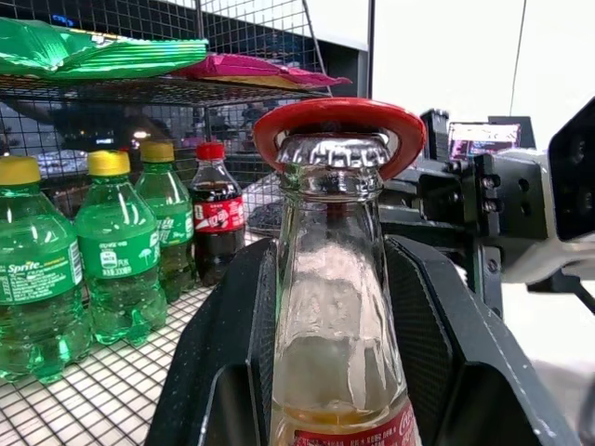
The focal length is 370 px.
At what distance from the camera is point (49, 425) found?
243mm

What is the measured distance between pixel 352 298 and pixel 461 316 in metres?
0.032

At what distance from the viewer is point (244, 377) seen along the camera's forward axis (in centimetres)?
5.8

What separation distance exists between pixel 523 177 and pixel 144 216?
0.939 ft

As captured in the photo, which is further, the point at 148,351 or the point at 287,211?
the point at 148,351

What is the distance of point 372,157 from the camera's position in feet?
0.288

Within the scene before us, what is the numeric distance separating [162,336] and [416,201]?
27.9 cm

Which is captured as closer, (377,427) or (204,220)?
(377,427)

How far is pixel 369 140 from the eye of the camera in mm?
88

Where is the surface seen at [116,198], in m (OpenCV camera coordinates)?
(-0.152, -0.022, 0.305)

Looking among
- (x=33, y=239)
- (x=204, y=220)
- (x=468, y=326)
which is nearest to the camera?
(x=468, y=326)

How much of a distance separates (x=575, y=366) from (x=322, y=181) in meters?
0.302

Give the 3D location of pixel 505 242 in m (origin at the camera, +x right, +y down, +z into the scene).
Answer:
(0.086, 0.008, 0.153)

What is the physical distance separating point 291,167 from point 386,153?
24mm

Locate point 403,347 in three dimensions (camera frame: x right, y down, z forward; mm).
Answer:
(24, 29, 85)

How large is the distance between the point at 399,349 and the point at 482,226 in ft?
0.275

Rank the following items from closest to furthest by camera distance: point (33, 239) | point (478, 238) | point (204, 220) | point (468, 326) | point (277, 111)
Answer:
point (468, 326) < point (277, 111) < point (478, 238) < point (33, 239) < point (204, 220)

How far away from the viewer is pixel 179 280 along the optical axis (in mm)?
416

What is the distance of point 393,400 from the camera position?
3.70 inches

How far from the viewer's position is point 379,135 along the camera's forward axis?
9.2 centimetres

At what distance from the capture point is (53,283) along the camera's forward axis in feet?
0.900

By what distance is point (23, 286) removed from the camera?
0.861ft

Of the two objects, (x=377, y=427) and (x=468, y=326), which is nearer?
(x=468, y=326)
